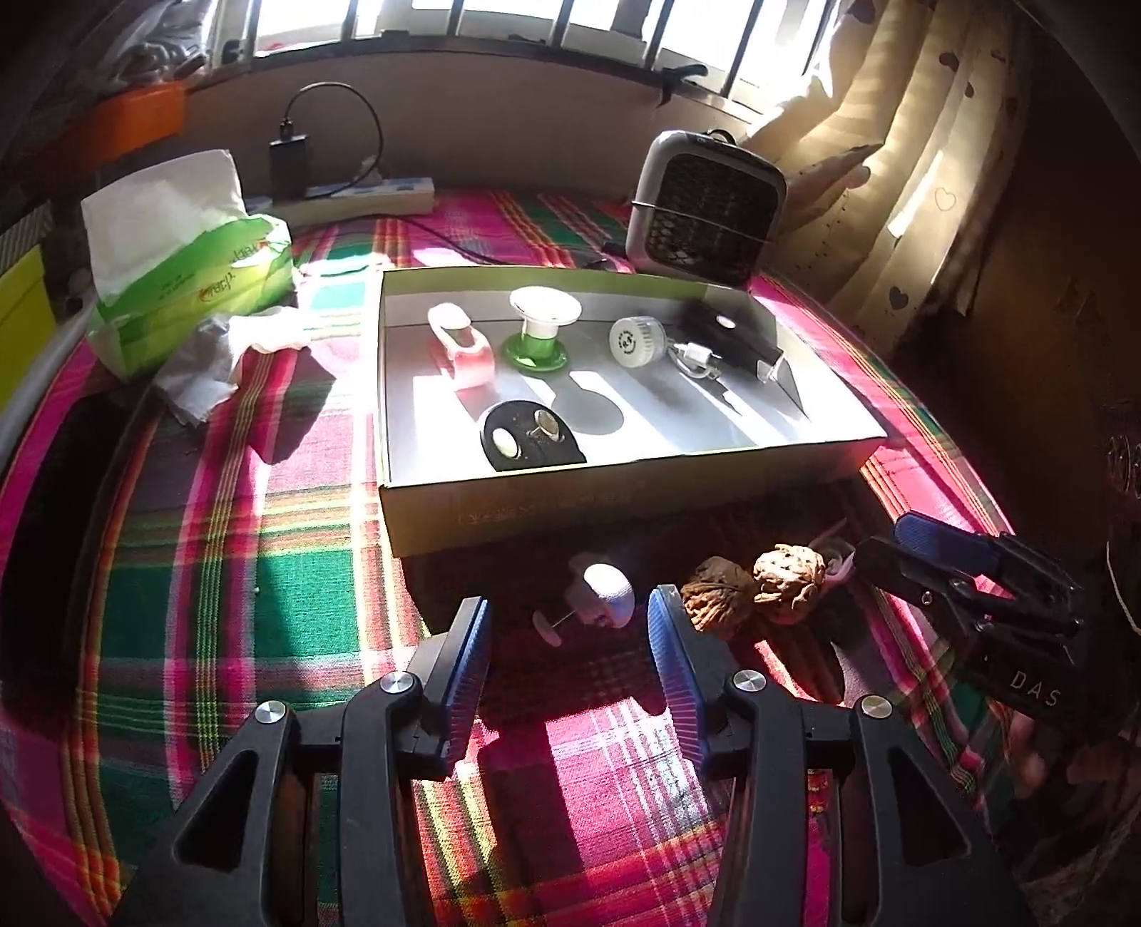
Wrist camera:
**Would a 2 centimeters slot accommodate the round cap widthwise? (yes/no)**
No.

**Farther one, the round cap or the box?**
The round cap.

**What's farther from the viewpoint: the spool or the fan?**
The fan.

